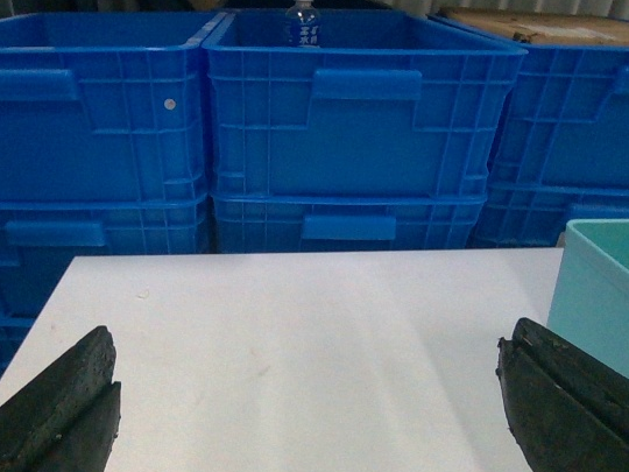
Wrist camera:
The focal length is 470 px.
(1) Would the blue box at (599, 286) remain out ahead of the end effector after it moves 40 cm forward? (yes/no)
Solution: No.
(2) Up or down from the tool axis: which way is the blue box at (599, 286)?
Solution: Down.
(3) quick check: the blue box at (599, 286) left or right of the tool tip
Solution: right
